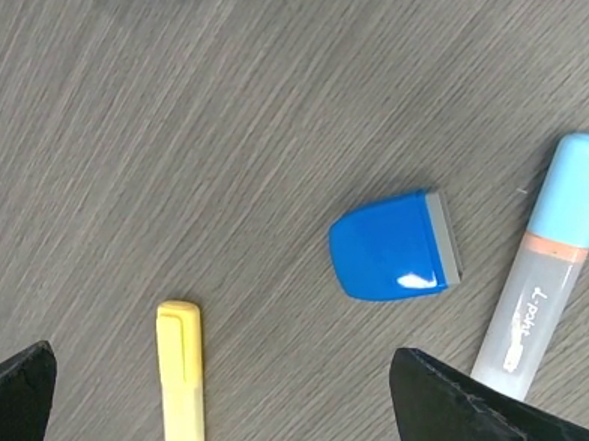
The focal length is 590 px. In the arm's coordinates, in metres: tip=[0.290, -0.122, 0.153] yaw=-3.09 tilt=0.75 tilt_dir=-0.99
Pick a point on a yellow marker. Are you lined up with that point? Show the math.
Yellow marker: at (182, 398)
Spot straight below the gripper: (348, 260)
Offset right in the picture ≈ -0.087 m
Offset up in the picture ≈ -0.085 m
Picture right, in the arm's axes = (cos(yaw), sin(yaw)) = (cos(-3.09), sin(-3.09)) = (-0.999, -0.052)
Picture up, in the arm's axes = (-sin(yaw), cos(yaw)) = (0.052, -0.999)
Move = offset right × picture right + offset up × picture up = -0.087 × (-0.999, -0.052) + (-0.085) × (0.052, -0.999) = (0.082, 0.089) m
Target = tip + move = (0.290, -0.122) + (0.082, 0.089) = (0.372, -0.033) m
Distance to move = √(0.082² + 0.089²) = 0.121 m
Lined up (within 0.02 m)? 0.121 ≥ 0.02, so no
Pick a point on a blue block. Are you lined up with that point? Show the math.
Blue block: at (394, 246)
Spot straight below the gripper: (348, 260)
Offset right in the picture ≈ 0.019 m
Offset up in the picture ≈ 0.008 m
Picture right, in the arm's axes = (cos(yaw), sin(yaw)) = (cos(-3.09), sin(-3.09)) = (-0.999, -0.052)
Picture up, in the arm's axes = (-sin(yaw), cos(yaw)) = (0.052, -0.999)
Move = offset right × picture right + offset up × picture up = 0.019 × (-0.999, -0.052) + 0.008 × (0.052, -0.999) = (-0.019, -0.009) m
Target = tip + move = (0.290, -0.122) + (-0.019, -0.009) = (0.271, -0.131) m
Distance to move = √((-0.019)² + (-0.009)²) = 0.021 m
Lined up (within 0.02 m)? 0.021 ≥ 0.02, so no
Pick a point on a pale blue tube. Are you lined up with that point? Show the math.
Pale blue tube: at (549, 263)
Spot straight below the gripper: (348, 260)
Offset right in the picture ≈ 0.078 m
Offset up in the picture ≈ 0.005 m
Picture right, in the arm's axes = (cos(yaw), sin(yaw)) = (cos(-3.09), sin(-3.09)) = (-0.999, -0.052)
Picture up, in the arm's axes = (-sin(yaw), cos(yaw)) = (0.052, -0.999)
Move = offset right × picture right + offset up × picture up = 0.078 × (-0.999, -0.052) + 0.005 × (0.052, -0.999) = (-0.078, -0.009) m
Target = tip + move = (0.290, -0.122) + (-0.078, -0.009) = (0.212, -0.131) m
Distance to move = √((-0.078)² + (-0.009)²) = 0.079 m
Lined up (within 0.02 m)? 0.079 ≥ 0.02, so no
